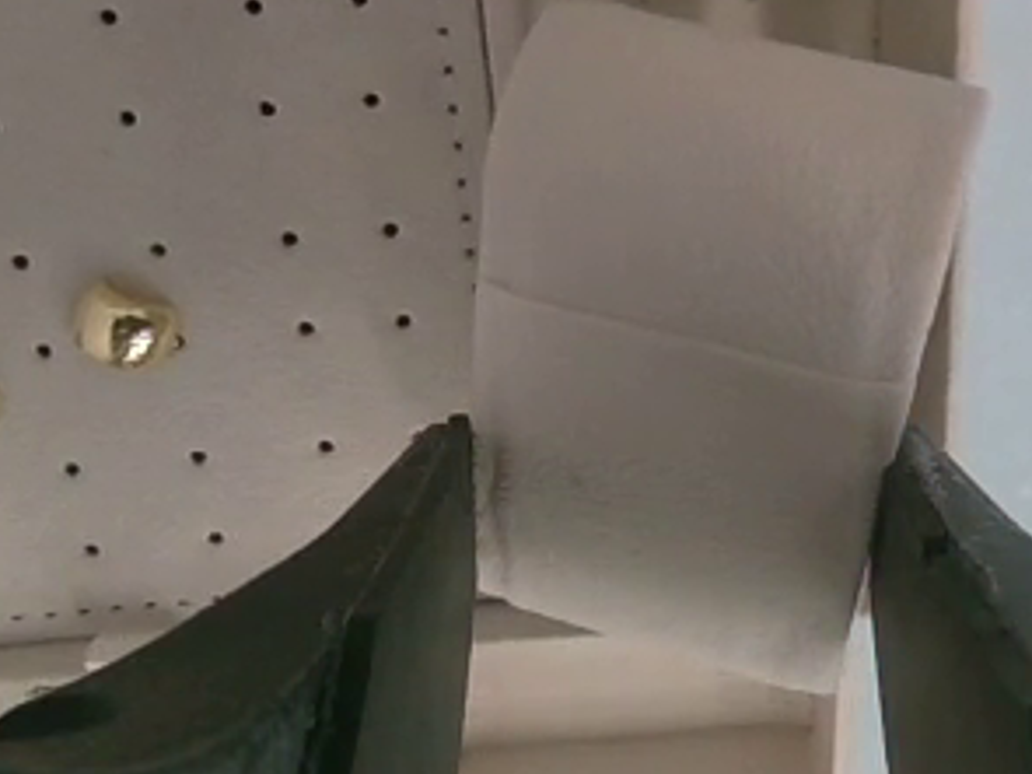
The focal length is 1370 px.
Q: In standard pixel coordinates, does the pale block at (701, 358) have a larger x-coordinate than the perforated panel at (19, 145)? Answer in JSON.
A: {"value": "yes"}
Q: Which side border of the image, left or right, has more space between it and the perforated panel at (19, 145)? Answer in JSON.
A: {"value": "right"}
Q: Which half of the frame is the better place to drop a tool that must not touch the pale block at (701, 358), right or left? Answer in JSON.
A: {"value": "left"}
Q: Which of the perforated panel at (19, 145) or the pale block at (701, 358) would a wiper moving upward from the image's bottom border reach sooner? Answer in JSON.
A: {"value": "the pale block"}
